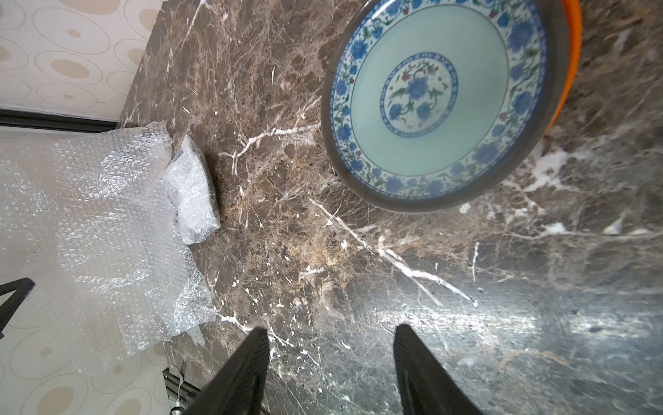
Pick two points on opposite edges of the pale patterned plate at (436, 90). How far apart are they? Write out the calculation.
Physical span ≈ 15.0 cm
Opposite edges: (322, 105), (556, 105)
Apparent span = 556 − 322 = 234 px
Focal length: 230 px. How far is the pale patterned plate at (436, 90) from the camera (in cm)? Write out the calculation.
Depth = focal length × physical span ÷ apparent span = 230 × 15.0 ÷ 234 = 14.7 cm
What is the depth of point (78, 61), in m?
0.524
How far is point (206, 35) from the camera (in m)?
0.343
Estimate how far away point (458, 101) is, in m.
0.152
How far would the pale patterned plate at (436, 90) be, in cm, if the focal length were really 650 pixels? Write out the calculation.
Depth = focal length × physical span ÷ apparent span = 650 × 15.0 ÷ 234 = 41.7 cm
